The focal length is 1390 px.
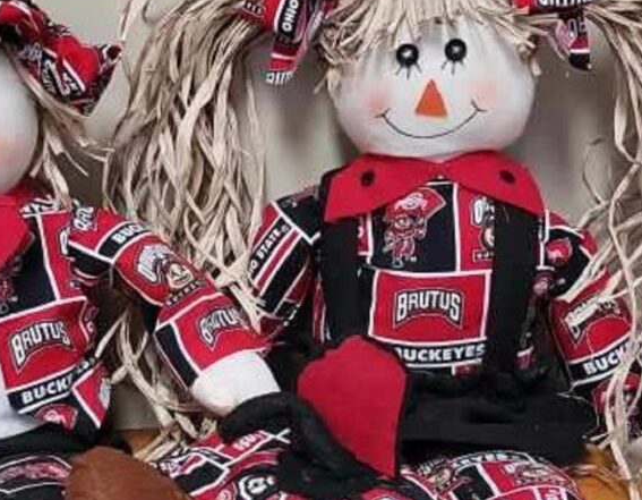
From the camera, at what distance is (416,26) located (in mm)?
728

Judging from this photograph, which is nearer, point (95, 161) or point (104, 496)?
point (104, 496)

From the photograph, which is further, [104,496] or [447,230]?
[447,230]

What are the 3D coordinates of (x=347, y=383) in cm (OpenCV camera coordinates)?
(1, 7, 69)

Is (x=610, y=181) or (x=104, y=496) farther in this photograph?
(x=610, y=181)

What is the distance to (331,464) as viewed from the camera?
0.64m

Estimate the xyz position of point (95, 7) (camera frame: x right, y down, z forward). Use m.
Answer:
(-0.13, -0.14, 0.80)

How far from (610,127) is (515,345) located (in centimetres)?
16

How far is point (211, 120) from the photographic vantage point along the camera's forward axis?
31.7 inches

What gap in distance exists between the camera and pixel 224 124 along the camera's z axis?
801 mm

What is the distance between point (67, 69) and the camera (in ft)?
2.36

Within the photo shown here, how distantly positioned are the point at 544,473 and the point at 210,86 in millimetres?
280

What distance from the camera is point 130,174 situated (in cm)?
80

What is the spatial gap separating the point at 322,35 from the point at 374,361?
18cm

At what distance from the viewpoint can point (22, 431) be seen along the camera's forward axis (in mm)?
745

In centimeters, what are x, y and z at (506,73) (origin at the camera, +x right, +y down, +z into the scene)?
(10, -9, 74)

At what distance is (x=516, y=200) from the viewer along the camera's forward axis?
754 mm

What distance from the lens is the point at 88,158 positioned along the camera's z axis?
822 mm

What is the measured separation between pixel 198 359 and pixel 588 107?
28 cm

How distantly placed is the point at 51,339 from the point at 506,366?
249 millimetres

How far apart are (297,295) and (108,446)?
0.14 metres
